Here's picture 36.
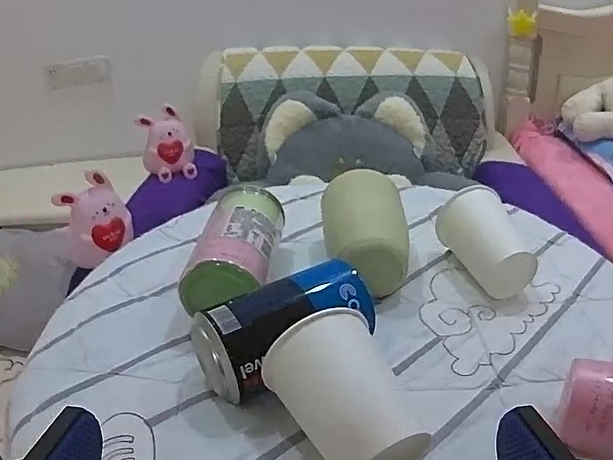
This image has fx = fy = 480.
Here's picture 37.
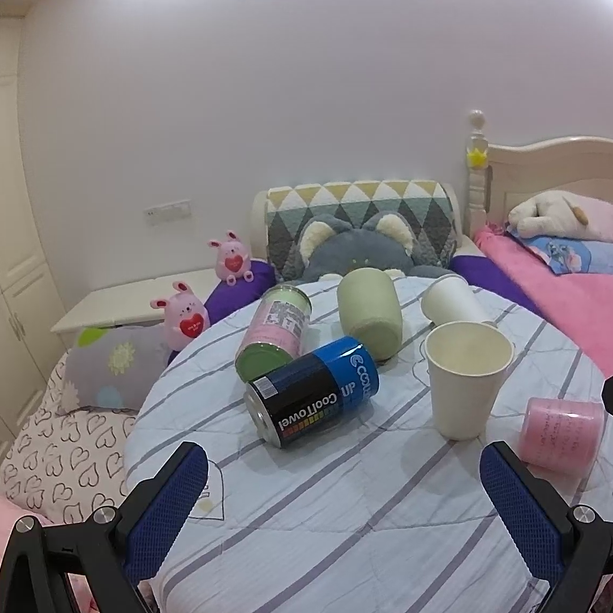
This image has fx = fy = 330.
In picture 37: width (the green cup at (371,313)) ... 7.0 cm.
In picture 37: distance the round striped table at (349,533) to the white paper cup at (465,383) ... 13.7 cm.
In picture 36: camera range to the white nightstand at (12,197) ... 125.8 cm.
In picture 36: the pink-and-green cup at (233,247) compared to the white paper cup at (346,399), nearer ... The white paper cup.
